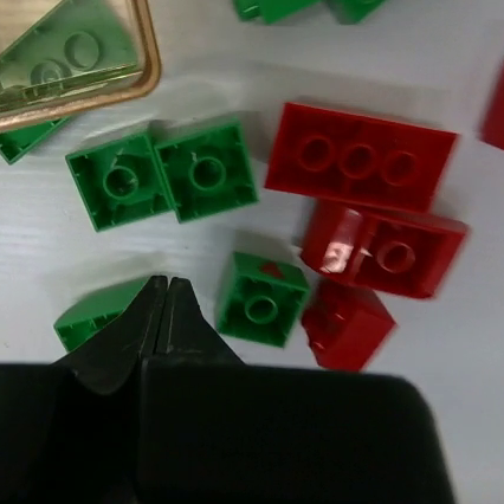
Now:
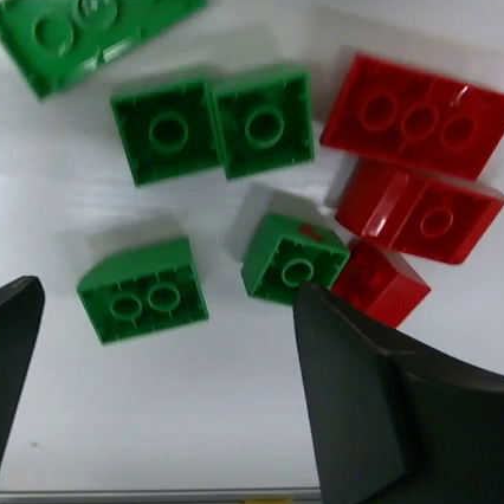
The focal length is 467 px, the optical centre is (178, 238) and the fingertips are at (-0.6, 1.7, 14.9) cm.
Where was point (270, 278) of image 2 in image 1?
[234, 315]
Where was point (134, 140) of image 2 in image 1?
[92, 190]
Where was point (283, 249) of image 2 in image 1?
[244, 286]
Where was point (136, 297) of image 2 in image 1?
[108, 334]
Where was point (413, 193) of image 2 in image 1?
[365, 229]
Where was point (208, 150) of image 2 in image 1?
[158, 197]
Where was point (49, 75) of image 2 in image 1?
[15, 140]
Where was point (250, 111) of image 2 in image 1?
[191, 160]
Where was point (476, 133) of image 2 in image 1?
[417, 168]
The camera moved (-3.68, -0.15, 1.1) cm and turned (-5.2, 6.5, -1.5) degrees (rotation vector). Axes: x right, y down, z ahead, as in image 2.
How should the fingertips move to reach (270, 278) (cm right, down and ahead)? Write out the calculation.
Same point in image 1: (234, 315)
Lens distortion: small
Corrected for the turn = (234, 315) rotated by (5.2, -6.5, 1.5) degrees = (179, 272)
Parallax in x = 179 - 270 = -91 px
Pixels from centre = 179 - 178 = 1 px
Depth = (focal length * move right - pixels from centre * move ahead) / parallax = (467 * (-3.68) - 1 * 1.1) / (-91) = (-1718.56 - 1.1) / (-91) = -1719.66 / (-91) = 18.9 cm
Right of the camera = (x - centre x) * depth / focal length = (270 - 178) * 18.9 / 467 = 3.7 cm
Down from the camera = (y - centre y) * depth / focal length = (278 - 238) * 18.9 / 467 = 1.6 cm
Offset = (right, down, depth) - fingertips = (3.7, 1.6, 18.9) - (-0.6, 1.7, 14.9) = (4.3, -0.1, 4.0) cm
Between the fingers? no
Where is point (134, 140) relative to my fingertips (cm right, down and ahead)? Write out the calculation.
Same point in image 1: (92, 190)
Lens distortion: small
Corrected for the turn = (92, 190) rotated by (5.2, -6.5, 1.5) degrees = (36, 142)
Parallax in x = 36 - 134 = -98 px
Pixels from centre = 36 - 178 = -142 px
Depth = (focal length * move right - pixels from centre * move ahead) / parallax = (467 * (-3.68) - (-142) * 1.1) / (-98) = (-1718.56 - (-156.2)) / (-98) = -1562.36 / (-98) = 15.9 cm
Right of the camera = (x - centre x) * depth / focal length = (134 - 178) * 15.9 / 467 = -1.5 cm
Down from the camera = (y - centre y) * depth / focal length = (140 - 238) * 15.9 / 467 = -3.3 cm
Offset = (right, down, depth) - fingertips = (-1.5, -3.3, 15.9) - (-0.6, 1.7, 14.9) = (-0.9, -5.0, 1.0) cm
Between the fingers? no
